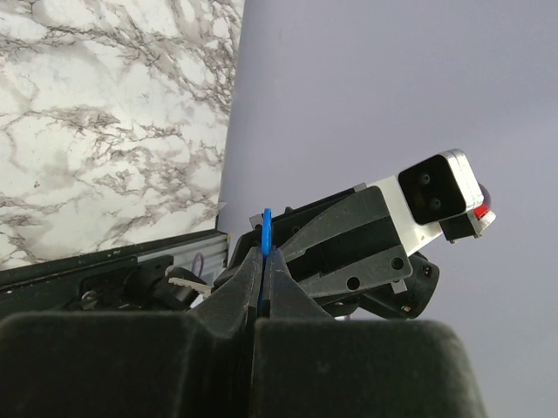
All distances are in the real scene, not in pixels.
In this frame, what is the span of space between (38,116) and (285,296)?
473mm

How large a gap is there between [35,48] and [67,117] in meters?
0.085

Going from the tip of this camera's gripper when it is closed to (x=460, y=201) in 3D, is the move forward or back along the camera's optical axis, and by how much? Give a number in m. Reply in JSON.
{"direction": "forward", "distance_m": 0.065}

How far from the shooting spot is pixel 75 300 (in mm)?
523

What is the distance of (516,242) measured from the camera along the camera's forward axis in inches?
24.07

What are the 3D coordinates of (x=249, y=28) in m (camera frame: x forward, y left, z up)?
(0.795, 0.074, 0.434)

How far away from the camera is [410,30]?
655 millimetres

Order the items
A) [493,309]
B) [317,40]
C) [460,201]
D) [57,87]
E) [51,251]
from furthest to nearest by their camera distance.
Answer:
[317,40] > [493,309] > [51,251] > [57,87] > [460,201]

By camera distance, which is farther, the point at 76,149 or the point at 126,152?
the point at 126,152

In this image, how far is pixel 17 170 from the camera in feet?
1.355

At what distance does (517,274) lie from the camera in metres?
0.615

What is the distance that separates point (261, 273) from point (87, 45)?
0.496 meters

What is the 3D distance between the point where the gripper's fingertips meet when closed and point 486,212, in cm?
16.2

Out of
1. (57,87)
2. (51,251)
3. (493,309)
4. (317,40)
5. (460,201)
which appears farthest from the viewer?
(317,40)

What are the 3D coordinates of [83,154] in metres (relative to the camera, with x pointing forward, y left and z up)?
(0.486, 0.285, 0.084)

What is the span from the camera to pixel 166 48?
58.2 cm

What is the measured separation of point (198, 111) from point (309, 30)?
303mm

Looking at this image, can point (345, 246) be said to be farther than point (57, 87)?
No

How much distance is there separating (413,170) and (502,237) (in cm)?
50.2

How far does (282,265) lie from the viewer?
4.76 inches

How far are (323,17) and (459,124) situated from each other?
1.190ft

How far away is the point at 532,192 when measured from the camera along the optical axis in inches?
23.36

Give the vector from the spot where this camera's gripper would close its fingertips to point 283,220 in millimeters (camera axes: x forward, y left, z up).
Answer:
(90, -8, 13)

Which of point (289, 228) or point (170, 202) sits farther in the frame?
point (170, 202)

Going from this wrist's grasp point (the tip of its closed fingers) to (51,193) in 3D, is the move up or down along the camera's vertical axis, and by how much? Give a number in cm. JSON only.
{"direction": "up", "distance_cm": 4.5}

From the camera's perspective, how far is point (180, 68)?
2.037 ft

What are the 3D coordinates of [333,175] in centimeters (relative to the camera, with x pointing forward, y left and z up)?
(74.7, -11.4, 8.2)
